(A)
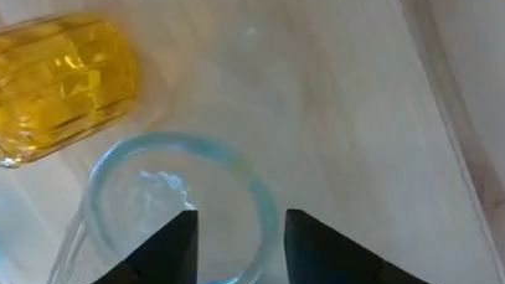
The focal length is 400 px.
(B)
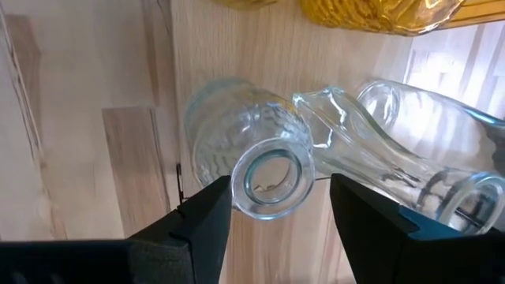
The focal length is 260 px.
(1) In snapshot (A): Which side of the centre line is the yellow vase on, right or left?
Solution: Left.
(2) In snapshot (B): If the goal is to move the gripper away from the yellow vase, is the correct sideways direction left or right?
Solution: Left.
